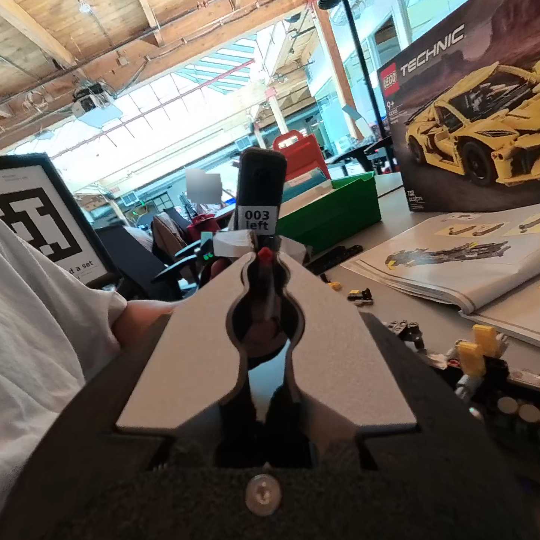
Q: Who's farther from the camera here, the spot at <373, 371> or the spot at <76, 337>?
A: It would be the spot at <76, 337>.
